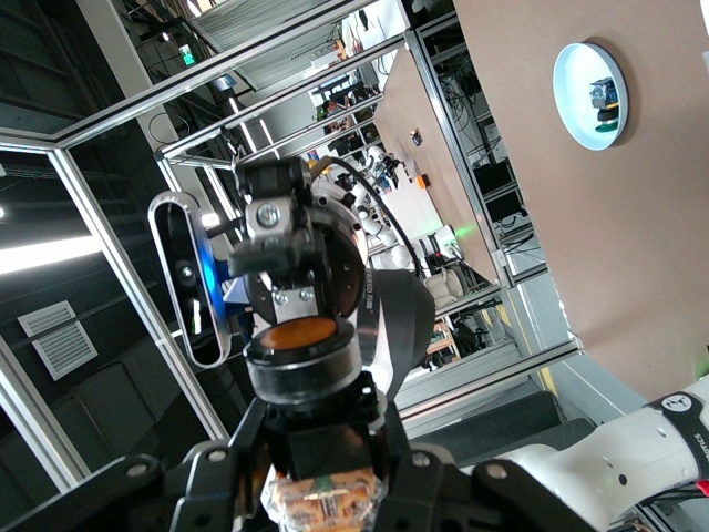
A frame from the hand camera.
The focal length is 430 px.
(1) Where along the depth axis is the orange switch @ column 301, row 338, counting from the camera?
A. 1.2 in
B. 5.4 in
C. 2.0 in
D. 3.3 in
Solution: B
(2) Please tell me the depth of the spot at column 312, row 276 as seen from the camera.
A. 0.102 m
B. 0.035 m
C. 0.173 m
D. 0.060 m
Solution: C
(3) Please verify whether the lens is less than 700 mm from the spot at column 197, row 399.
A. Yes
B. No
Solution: B
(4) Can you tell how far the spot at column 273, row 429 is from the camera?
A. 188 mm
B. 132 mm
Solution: B
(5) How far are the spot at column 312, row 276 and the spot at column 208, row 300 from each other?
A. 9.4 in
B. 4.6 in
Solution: B
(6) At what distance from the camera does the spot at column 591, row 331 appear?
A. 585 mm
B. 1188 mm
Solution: B
